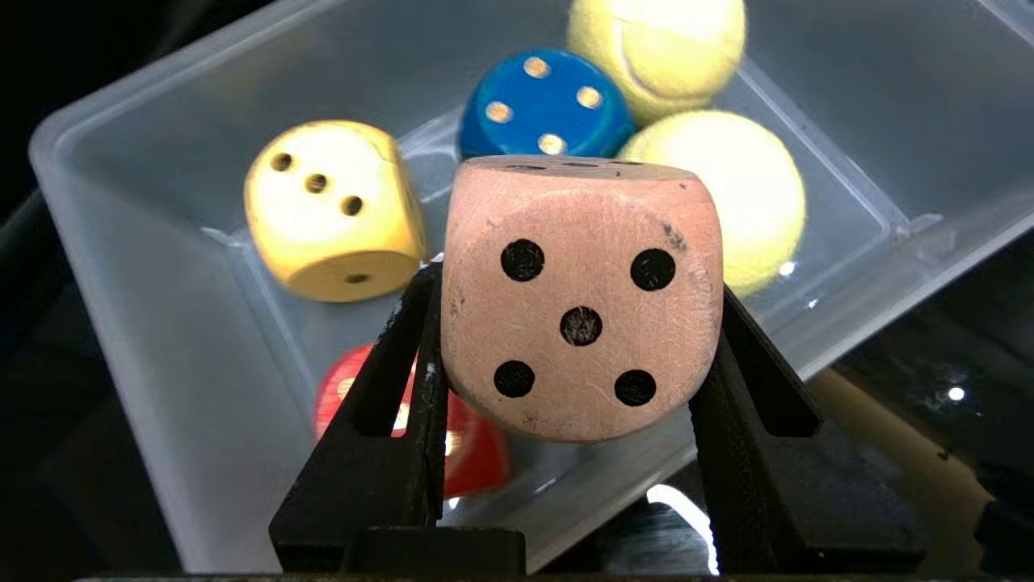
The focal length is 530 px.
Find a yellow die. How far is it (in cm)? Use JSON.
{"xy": [330, 212], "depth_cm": 16.3}
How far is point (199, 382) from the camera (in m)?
0.165
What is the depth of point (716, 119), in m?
0.150
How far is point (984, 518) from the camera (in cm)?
17.5
